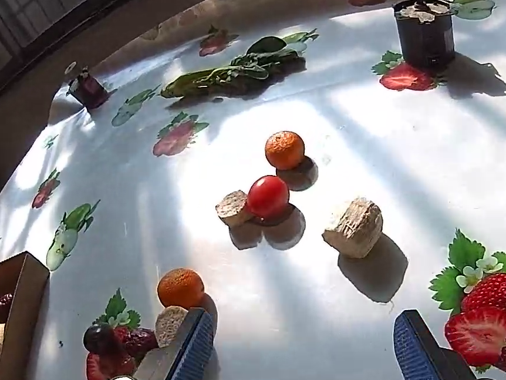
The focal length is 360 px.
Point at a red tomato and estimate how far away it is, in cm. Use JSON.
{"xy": [269, 195], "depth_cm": 25.2}
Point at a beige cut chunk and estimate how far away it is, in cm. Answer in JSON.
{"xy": [354, 229], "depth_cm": 20.2}
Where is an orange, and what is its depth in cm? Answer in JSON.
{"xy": [181, 288], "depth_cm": 22.5}
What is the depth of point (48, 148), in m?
0.567
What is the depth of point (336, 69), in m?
0.374
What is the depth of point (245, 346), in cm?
21.1
